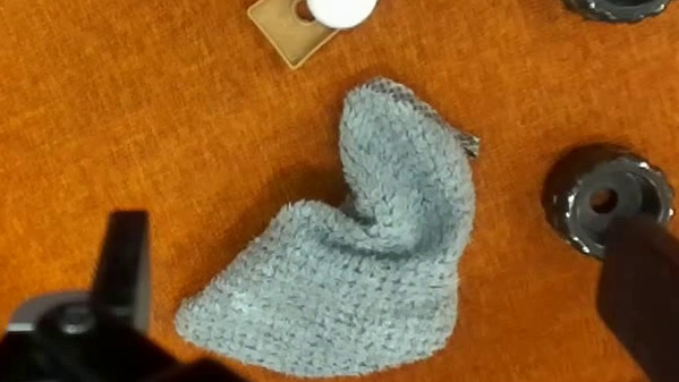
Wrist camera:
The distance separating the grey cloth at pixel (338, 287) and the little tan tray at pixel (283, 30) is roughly 143mm.
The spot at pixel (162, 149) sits 463mm from the camera.
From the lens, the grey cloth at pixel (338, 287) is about 426mm away.
